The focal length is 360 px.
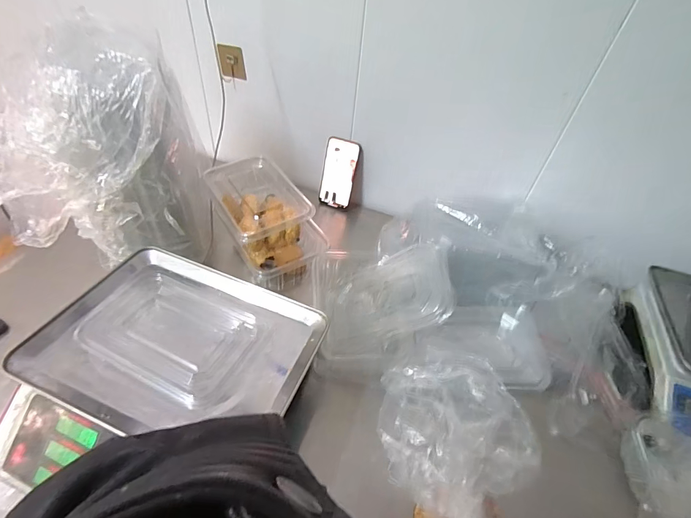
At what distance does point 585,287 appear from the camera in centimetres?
60.7

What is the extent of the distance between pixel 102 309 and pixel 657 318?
887mm

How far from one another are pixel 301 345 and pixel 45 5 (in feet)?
3.496

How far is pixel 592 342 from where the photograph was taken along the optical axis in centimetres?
59.3

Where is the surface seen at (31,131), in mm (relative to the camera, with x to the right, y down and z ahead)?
(-365, -148, 416)

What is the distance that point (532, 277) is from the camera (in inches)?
23.79

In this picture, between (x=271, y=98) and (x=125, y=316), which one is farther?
(x=271, y=98)

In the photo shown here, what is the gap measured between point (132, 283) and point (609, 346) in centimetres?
79.0

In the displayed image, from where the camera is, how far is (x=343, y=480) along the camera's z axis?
1.576 feet

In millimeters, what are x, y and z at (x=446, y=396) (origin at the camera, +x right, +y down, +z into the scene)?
(136, 185, 481)

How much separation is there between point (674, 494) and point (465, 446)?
0.794ft

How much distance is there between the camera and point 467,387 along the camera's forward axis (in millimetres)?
468

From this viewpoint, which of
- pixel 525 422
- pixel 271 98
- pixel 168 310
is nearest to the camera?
pixel 525 422

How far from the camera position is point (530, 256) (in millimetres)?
634

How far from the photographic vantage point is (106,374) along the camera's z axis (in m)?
0.429

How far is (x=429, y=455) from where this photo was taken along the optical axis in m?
0.445

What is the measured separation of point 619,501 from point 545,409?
0.135 meters

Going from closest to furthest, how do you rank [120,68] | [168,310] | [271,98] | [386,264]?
[120,68] < [168,310] < [386,264] < [271,98]

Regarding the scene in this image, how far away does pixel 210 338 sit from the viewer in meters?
0.478

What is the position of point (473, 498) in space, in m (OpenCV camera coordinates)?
(0.150, 0.282, 0.421)

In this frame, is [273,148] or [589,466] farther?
[273,148]

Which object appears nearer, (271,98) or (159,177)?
(159,177)

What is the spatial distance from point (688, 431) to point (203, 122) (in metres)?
1.106
